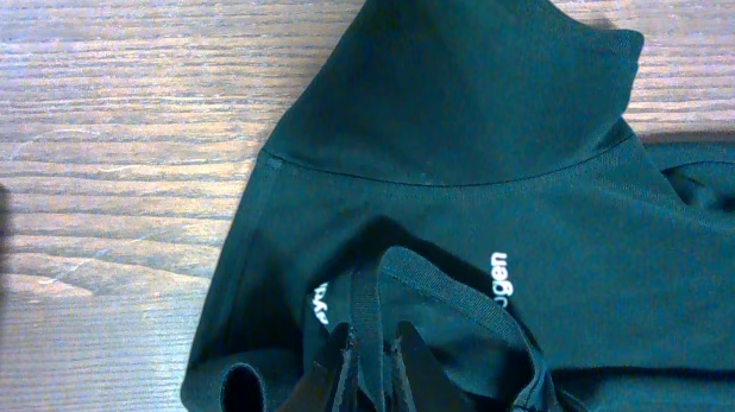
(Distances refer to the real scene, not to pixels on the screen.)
How far are the spot at (374, 125) and the spot at (408, 166) from each other? approximately 30 mm
Please estimate how far the spot at (288, 73) lies from the spot at (443, 127). approximately 92 mm
Estimate depth: the spot at (288, 73). approximately 216 mm
what's the real distance the spot at (139, 122) to the spot at (556, 39) approximately 236 mm
How far into the scene is the spot at (374, 125), counting from the camera? approximately 215 mm
Where along the depth axis is the spot at (408, 166), counting from the camera? approximately 216 mm
